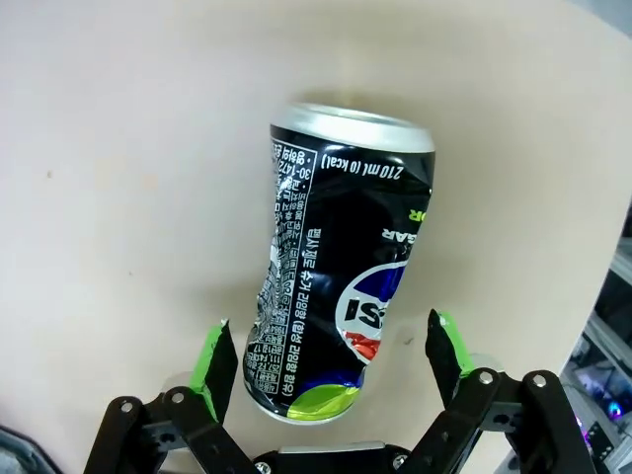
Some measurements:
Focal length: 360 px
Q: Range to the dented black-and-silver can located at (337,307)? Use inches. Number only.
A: 4.4
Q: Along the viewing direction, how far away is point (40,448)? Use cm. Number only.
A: 22.7
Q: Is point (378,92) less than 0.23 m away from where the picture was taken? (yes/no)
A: Yes.
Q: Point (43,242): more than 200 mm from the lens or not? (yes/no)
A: No.
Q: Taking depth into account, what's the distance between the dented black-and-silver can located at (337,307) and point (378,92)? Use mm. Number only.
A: 79
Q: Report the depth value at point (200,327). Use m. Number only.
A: 0.165
